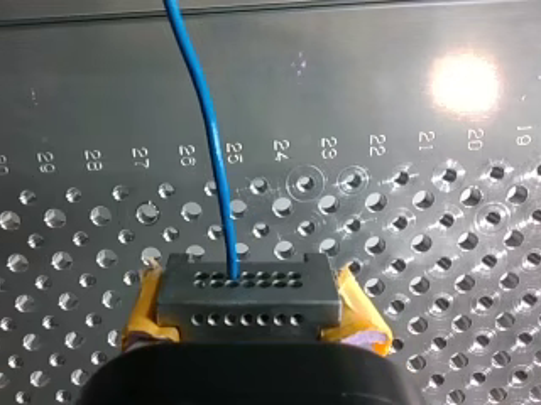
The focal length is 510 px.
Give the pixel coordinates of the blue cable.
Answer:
(213, 144)

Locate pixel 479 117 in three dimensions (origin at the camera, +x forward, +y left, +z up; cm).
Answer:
(21.7, -8.5, 3.5)

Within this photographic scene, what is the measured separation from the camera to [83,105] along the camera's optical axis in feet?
0.680

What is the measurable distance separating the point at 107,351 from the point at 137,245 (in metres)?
0.057

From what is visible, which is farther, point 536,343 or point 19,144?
point 536,343

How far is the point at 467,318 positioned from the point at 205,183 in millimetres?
136

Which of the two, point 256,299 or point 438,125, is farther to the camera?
point 438,125

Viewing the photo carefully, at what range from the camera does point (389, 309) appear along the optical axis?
0.784ft

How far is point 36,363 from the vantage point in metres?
0.237

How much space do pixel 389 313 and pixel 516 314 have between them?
5.8 cm

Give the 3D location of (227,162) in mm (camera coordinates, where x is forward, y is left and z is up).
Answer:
(216, 18, 17)

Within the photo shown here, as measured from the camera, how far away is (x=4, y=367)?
0.237m

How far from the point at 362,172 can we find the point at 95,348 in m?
0.148

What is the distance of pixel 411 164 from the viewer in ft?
0.724

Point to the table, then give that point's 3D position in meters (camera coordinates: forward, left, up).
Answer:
[5,253], at (0.222, 0.119, -0.023)

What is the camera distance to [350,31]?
0.205 m

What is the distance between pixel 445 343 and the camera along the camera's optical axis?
0.804ft

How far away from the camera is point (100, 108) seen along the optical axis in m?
0.208

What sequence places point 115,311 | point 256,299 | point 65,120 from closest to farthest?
point 256,299 → point 65,120 → point 115,311
